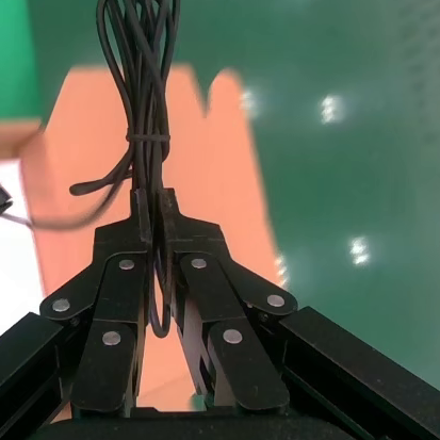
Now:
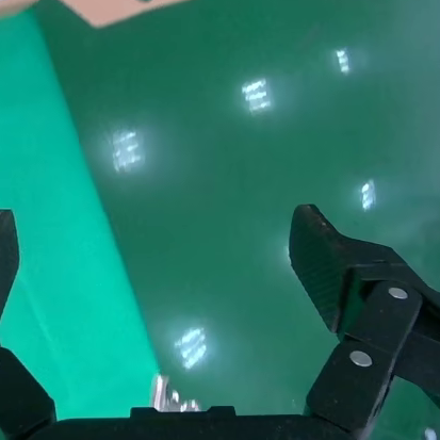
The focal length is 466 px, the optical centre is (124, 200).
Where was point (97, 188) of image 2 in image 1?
out of view
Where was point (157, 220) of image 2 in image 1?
out of view
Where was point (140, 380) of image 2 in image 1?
out of view
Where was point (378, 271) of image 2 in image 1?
on the gripper
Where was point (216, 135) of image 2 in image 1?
out of view
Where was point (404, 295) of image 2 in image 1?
on the gripper
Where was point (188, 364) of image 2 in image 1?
out of view
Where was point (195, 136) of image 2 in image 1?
out of view
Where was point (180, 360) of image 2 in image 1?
out of view
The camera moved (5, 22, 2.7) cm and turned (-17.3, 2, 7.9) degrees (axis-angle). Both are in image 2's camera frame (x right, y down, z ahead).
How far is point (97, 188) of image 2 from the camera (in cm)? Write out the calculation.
In image 1: out of view, so can't triangulate
Depth by eye ≈ 46.4 cm
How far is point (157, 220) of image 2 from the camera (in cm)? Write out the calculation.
In image 1: out of view, so can't triangulate
Depth by eye ≈ 51.3 cm
